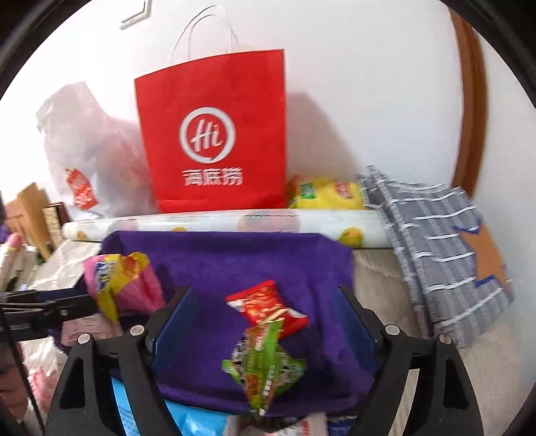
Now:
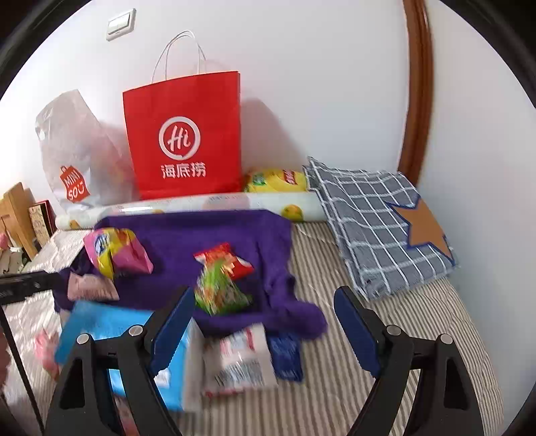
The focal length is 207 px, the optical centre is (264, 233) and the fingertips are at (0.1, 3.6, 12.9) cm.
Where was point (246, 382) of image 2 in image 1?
out of view
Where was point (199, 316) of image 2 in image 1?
[237, 407]
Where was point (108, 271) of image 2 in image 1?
[110, 311]
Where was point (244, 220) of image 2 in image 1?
[293, 248]
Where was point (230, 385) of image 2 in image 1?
out of view
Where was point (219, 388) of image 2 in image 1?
out of view
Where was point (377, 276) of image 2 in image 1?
[453, 327]
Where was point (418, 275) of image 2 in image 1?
[486, 319]
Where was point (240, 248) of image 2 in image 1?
[289, 288]
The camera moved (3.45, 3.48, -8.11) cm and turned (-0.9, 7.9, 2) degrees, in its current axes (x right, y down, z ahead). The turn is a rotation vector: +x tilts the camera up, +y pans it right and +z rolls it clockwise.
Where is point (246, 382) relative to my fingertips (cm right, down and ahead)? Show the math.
Same point in image 1: out of view, so can't triangulate
Estimated depth: about 13.9 cm
Right of the camera: about -1.5 cm
Down from the camera: about 12.4 cm
Offset = (right, down, depth) - fingertips = (-1.5, 12.4, 13.9) - (0.1, 3.6, 12.9) = (-1.6, 8.8, 1.0) cm
Would the fingertips close on that exact spot? no
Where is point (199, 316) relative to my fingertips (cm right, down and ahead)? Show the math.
Same point in image 1: (237, 407)
Lens distortion: too large to triangulate
Estimated depth: about 18.3 cm
Right of the camera: about -6.3 cm
Down from the camera: about 8.1 cm
Offset = (right, down, depth) - fingertips = (-6.3, 8.1, 18.3) - (0.1, 3.6, 12.9) = (-6.4, 4.5, 5.4) cm
Would the fingertips close on that exact spot? no
